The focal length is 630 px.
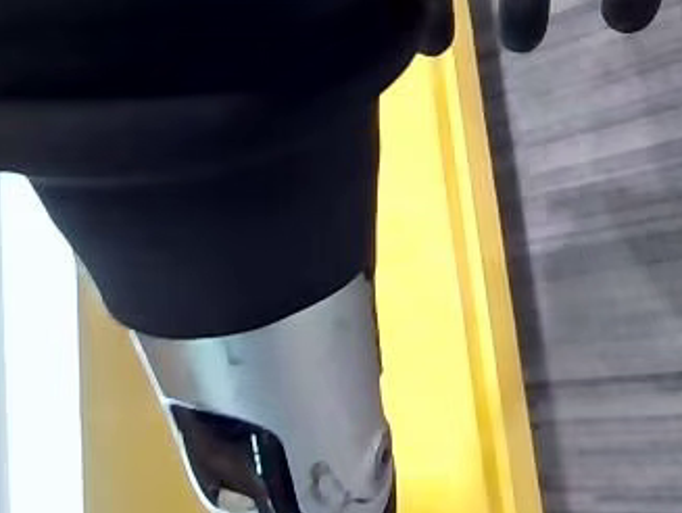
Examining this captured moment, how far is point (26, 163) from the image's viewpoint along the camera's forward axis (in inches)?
2.29

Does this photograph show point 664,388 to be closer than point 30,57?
No

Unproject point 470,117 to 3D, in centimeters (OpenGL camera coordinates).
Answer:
(10.1, 10.8, -47.8)

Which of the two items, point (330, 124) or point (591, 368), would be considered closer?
point (330, 124)

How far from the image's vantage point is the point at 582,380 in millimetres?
608

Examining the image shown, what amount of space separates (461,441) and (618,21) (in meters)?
0.339

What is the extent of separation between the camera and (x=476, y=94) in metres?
0.494

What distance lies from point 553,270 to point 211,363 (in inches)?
23.41

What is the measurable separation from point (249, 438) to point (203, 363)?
1.2 centimetres

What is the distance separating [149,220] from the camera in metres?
0.059

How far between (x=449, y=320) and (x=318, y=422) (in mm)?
387

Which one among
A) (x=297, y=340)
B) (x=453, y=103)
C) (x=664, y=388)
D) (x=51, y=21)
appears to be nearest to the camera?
(x=51, y=21)

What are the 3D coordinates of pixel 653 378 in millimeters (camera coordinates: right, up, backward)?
(292, -115, -571)

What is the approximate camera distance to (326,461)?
7.8 cm

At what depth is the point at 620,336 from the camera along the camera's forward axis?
0.588 meters

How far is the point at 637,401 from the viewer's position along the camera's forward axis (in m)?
0.580

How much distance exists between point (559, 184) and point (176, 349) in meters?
0.601

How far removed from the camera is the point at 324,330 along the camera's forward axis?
71 mm

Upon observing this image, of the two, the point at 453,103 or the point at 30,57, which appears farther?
the point at 453,103

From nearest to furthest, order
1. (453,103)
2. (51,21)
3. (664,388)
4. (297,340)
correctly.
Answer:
1. (51,21)
2. (297,340)
3. (453,103)
4. (664,388)

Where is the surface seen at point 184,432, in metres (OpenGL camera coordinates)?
(-0.018, -0.021, -0.082)

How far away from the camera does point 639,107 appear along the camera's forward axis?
56.8cm

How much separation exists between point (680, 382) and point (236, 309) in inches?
23.55
